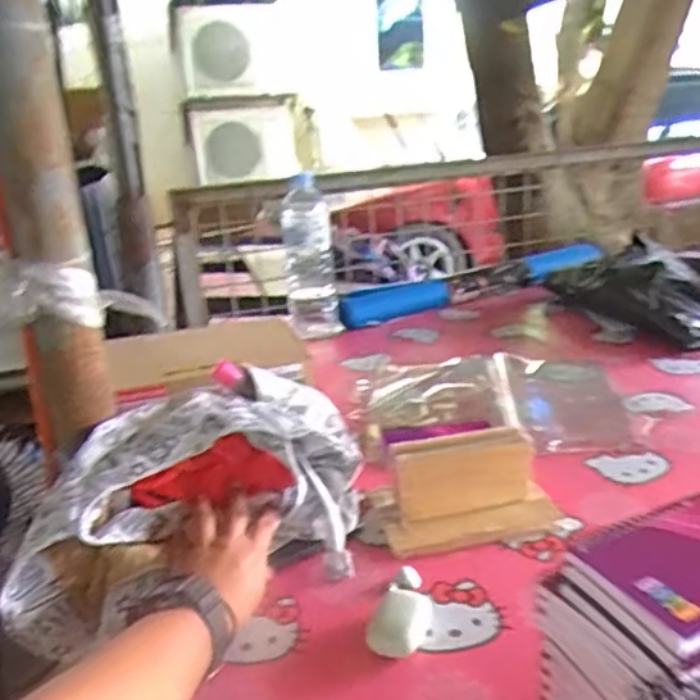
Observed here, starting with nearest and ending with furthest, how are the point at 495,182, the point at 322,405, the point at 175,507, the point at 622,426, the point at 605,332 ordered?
the point at 175,507
the point at 322,405
the point at 622,426
the point at 605,332
the point at 495,182

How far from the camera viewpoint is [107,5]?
3.467 feet

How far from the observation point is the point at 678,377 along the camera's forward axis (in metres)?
0.944

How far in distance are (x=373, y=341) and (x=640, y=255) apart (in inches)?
18.14

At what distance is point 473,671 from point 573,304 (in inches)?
33.48

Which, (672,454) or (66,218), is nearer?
(66,218)

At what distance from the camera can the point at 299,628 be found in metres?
0.557

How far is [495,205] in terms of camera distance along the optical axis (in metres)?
1.514

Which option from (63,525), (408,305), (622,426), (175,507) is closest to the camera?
(63,525)

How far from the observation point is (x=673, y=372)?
968mm

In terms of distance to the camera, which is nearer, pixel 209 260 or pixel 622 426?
pixel 622 426

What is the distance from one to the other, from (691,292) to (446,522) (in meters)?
0.617

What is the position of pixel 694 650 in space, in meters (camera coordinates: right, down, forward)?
(0.159, 0.138, 0.330)

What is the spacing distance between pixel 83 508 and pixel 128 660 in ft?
0.720

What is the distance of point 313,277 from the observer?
119.1 centimetres

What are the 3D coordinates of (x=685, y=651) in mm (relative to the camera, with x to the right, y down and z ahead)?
(155, 139, 331)

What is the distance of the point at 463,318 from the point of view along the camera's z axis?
1266mm

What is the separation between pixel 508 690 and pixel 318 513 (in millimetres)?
227

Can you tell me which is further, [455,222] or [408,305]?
[455,222]

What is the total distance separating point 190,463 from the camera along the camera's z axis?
0.629 metres

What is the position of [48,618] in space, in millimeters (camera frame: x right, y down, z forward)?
(-238, 212, 566)

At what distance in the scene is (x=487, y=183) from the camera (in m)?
1.495

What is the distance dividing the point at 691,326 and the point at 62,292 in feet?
2.715
